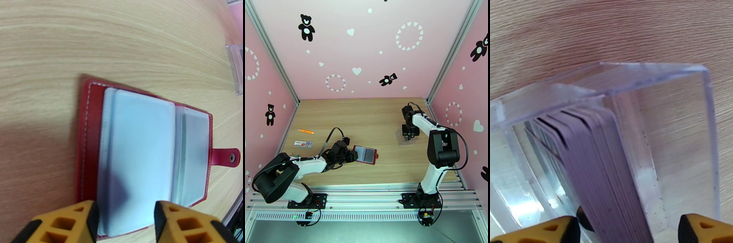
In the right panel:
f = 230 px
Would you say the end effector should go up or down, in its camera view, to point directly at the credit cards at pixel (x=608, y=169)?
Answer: up
